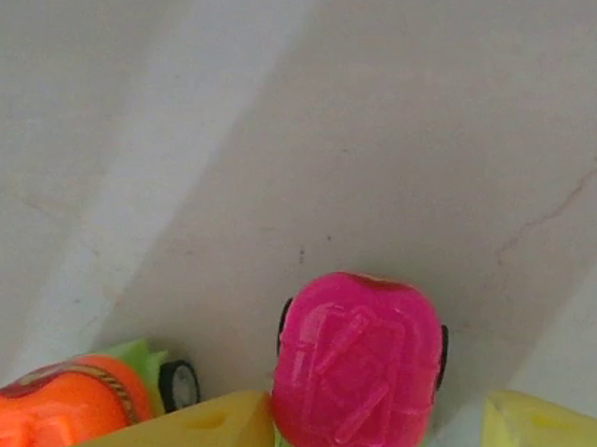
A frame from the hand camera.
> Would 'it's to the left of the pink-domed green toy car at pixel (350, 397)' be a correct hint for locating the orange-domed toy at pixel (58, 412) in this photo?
yes
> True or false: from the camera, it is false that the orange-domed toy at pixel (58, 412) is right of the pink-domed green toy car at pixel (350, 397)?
true
